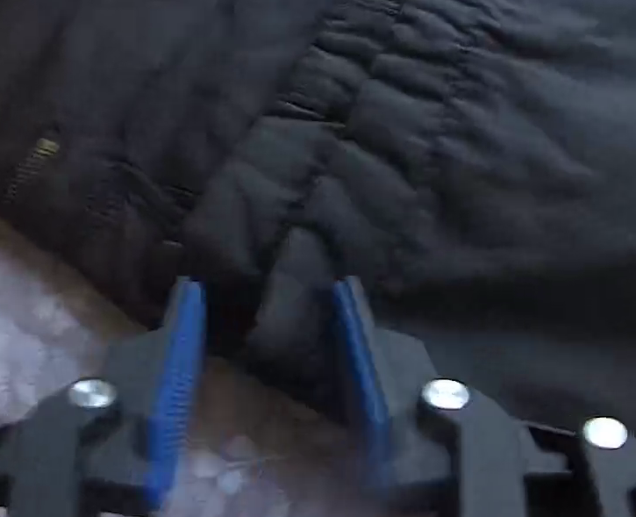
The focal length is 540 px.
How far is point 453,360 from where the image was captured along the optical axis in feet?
0.432

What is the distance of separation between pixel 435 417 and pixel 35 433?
0.058m

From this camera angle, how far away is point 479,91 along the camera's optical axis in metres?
0.139

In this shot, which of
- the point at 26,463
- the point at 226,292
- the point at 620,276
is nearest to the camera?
the point at 26,463

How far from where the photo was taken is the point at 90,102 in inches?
8.04

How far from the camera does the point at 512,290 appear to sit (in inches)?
4.99

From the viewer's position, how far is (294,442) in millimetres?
167

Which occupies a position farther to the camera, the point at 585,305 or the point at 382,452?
the point at 585,305

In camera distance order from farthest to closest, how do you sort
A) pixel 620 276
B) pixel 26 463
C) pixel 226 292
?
pixel 226 292 → pixel 620 276 → pixel 26 463

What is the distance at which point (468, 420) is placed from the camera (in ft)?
0.247

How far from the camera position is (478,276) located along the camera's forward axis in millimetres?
130

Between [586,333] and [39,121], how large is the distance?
21.7 cm

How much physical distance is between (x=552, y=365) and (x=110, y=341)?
5.87 inches

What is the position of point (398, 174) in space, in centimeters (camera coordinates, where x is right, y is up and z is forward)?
(2.2, 2.2, 14.5)

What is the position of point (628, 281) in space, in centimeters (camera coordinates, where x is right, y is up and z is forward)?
(7.4, -0.8, 11.4)

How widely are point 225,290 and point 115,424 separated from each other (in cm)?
8.8

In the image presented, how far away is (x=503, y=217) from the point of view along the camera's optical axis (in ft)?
0.425

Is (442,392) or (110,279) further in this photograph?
(110,279)

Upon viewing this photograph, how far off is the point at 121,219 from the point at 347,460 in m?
0.116

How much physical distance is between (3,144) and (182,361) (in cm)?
17.4

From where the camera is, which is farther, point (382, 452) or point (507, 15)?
point (507, 15)

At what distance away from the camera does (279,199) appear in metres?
0.158

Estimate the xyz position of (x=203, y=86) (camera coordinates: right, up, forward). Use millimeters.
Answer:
(-42, 63, 189)
